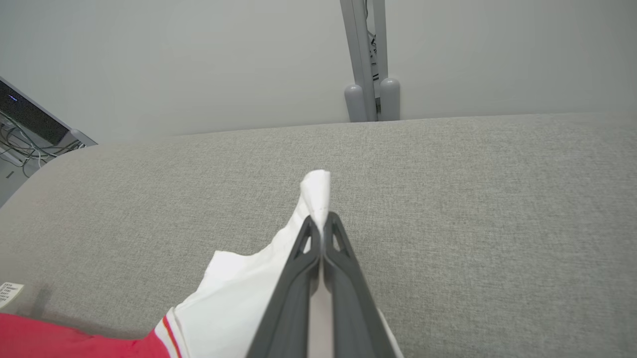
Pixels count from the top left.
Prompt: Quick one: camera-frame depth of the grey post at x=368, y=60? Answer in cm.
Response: Roughly 44.5 cm.

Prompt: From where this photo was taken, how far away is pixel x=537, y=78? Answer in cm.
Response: Roughly 40.1 cm.

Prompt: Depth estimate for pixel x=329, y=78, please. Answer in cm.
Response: Roughly 48.4 cm.

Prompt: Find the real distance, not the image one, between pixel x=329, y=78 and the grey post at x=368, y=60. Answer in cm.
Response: Roughly 8.2 cm.

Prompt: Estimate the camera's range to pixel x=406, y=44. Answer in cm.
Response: Roughly 41.0 cm.

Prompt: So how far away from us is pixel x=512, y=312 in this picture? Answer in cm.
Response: Roughly 13.1 cm.

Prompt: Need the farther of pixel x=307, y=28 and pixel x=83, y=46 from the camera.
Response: Pixel x=83, y=46.

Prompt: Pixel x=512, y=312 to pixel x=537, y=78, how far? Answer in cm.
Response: Roughly 45.0 cm.

